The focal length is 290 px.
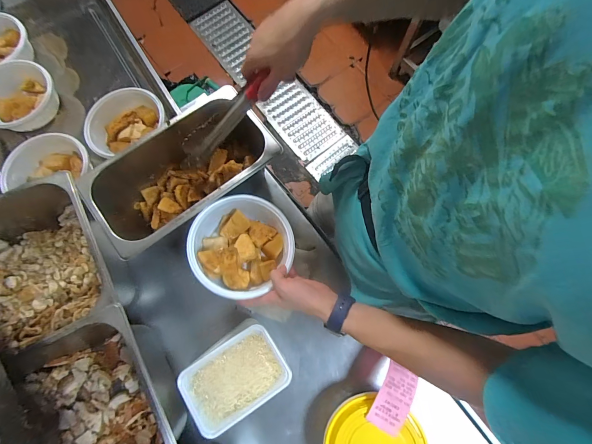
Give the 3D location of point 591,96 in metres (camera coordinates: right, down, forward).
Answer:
(0.156, -0.066, 0.155)

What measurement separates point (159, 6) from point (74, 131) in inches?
53.57

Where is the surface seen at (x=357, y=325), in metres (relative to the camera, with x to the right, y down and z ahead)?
(0.087, 0.145, 0.413)

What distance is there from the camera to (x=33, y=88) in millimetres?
682

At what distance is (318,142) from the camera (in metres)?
1.575

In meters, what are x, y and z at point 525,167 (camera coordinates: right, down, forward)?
(0.151, -0.036, 0.193)

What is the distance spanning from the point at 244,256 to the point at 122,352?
0.304 metres

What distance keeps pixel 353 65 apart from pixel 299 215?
1431mm

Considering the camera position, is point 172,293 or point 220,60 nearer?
point 172,293

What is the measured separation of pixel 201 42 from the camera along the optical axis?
170.6cm

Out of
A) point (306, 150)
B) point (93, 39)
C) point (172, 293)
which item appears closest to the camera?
point (172, 293)

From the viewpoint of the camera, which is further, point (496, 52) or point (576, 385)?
point (576, 385)

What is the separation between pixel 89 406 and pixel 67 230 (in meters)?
0.326

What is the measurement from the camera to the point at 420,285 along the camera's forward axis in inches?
13.21

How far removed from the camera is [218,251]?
481 millimetres

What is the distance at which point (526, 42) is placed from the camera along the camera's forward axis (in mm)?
173

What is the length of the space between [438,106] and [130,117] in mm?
647

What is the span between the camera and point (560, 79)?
0.543 ft

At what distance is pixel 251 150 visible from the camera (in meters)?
0.672

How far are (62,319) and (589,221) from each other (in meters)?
0.710

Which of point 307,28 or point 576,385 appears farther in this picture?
point 307,28

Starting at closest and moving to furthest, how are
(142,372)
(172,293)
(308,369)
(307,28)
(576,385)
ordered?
(576,385) < (307,28) < (142,372) < (308,369) < (172,293)

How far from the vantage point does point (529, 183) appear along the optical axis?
18.9 centimetres
